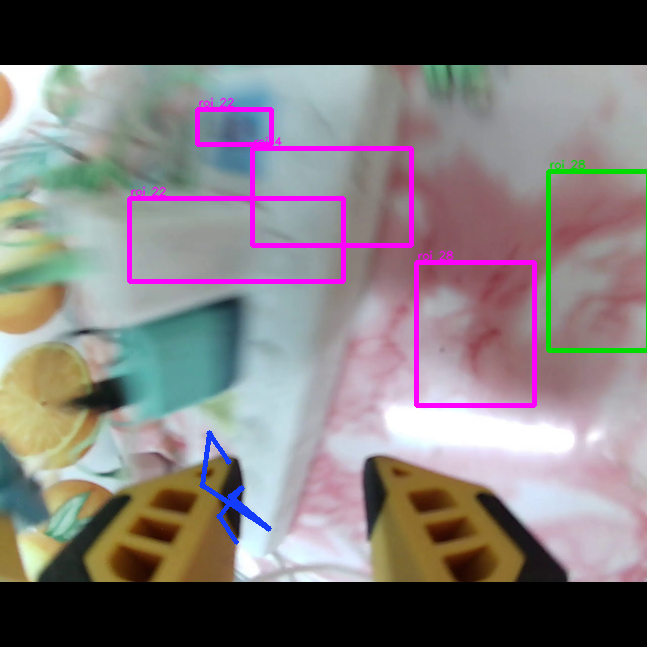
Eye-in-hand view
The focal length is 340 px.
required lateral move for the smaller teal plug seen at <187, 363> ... left
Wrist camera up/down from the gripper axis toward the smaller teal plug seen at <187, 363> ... up
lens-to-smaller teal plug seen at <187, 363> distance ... 114 millimeters
